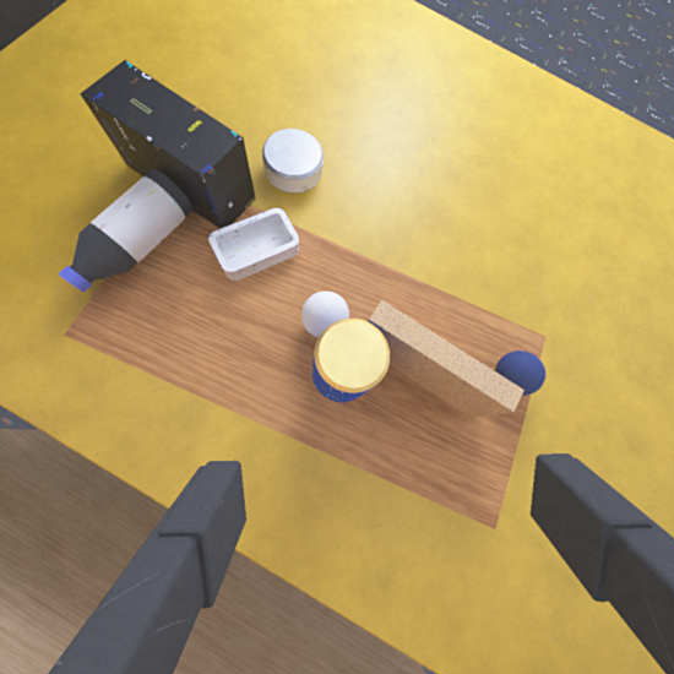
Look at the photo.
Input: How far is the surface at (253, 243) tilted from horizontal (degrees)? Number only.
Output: 0
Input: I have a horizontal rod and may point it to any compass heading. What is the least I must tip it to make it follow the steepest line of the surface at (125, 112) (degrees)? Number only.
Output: 0
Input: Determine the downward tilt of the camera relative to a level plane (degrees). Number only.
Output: 73
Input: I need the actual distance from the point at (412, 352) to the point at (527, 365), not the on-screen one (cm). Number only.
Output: 15.1
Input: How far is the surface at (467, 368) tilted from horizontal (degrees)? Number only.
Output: 0
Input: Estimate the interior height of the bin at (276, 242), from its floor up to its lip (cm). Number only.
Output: 1.9
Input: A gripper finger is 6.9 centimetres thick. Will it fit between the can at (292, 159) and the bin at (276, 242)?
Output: Nope.
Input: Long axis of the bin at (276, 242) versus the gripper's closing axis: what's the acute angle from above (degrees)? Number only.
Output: 27
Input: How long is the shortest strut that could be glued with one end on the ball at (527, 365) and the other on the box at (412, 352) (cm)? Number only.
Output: 2.4
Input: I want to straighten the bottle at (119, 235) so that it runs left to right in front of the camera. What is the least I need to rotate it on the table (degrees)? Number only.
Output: 54
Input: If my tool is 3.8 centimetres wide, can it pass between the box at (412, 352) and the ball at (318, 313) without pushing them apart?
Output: Nope.
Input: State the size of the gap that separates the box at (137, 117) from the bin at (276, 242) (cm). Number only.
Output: 1.1
